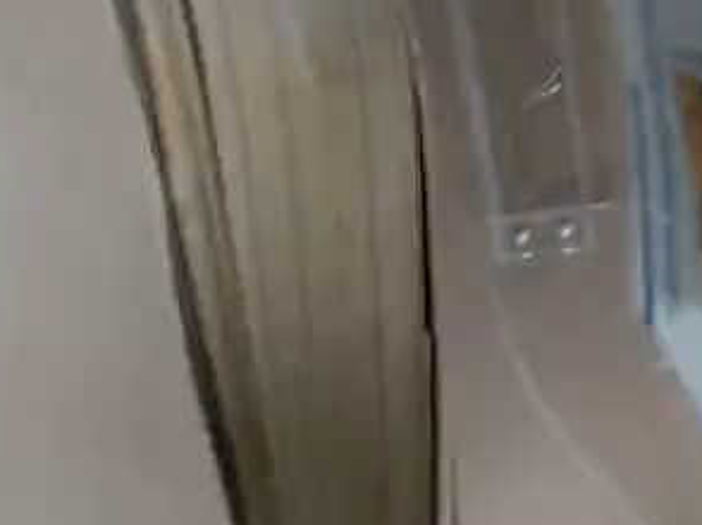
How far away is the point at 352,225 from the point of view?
0.083 metres

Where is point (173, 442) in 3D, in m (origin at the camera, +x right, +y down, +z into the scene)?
(-0.099, 0.102, 0.528)

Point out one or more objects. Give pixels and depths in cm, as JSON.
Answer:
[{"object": "book", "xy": [302, 371], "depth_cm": 8.3}]

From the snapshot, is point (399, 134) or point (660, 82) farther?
point (660, 82)

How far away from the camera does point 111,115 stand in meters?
0.423

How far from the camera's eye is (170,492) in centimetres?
55.0

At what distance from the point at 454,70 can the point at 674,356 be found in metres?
0.157

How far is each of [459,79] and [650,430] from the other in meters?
0.220

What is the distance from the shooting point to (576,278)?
0.431 metres

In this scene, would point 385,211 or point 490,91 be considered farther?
point 490,91

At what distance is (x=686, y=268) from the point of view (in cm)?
26.0

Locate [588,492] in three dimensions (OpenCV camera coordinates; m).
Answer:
(0.135, 0.131, 0.507)

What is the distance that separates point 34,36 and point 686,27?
0.942ft

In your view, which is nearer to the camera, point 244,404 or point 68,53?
point 244,404

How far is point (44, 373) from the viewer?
1.680 feet

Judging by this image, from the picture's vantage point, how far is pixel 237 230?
8.1 cm

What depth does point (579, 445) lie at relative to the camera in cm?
48.9

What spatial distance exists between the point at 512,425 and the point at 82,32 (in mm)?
279
